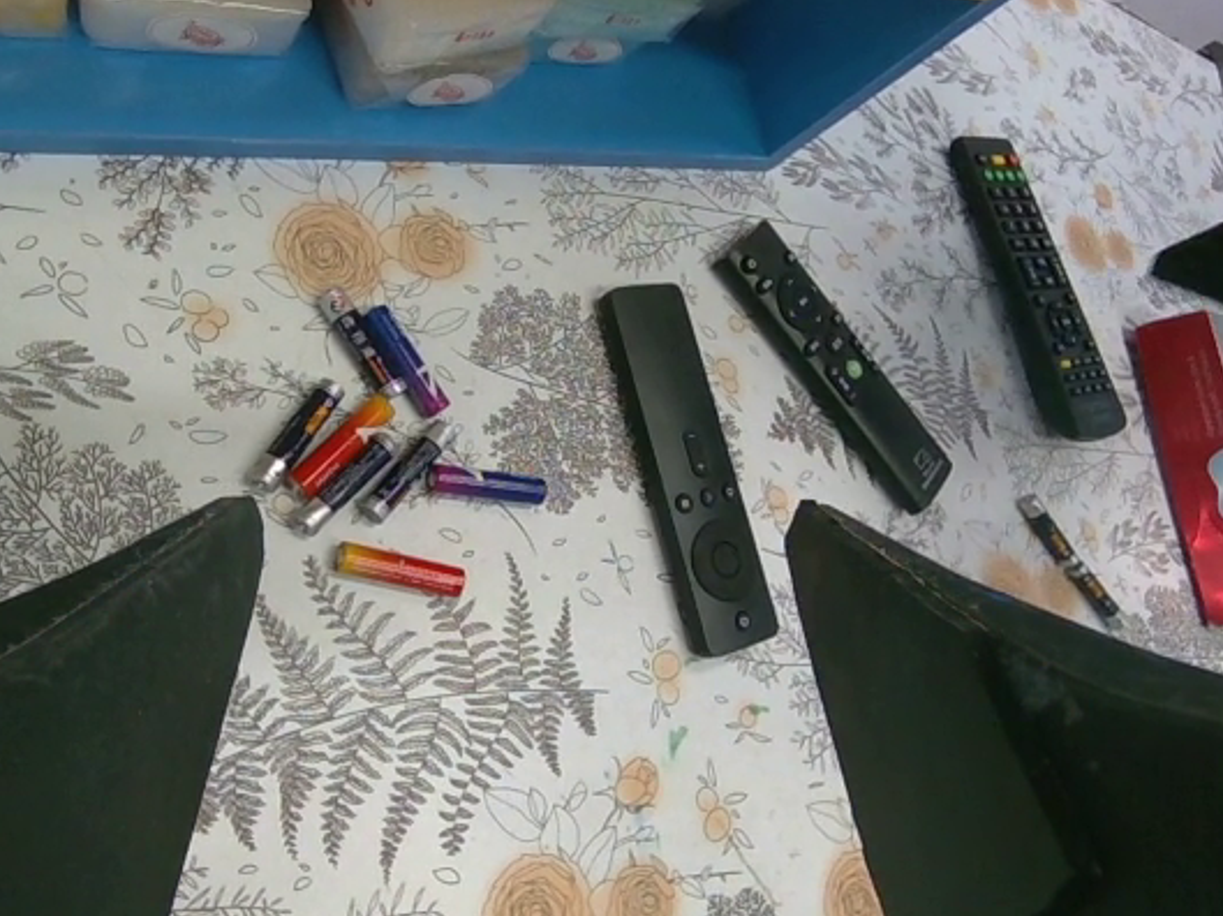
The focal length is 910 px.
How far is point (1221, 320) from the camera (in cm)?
54.2
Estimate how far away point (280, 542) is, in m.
0.289
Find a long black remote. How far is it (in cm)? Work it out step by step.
Location: (724, 604)
Opposite edges: (636, 288), (737, 649)
Apparent size = sqrt((737 - 636)**2 + (649 - 288)**2) = 375 px
Real size ~ 14.8 cm
Depth = focal length * real size / apparent size = 910 * 14.8 / 375 = 35.9 cm
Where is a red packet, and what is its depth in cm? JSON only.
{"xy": [1212, 419], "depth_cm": 52.7}
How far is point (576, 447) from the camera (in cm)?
35.1
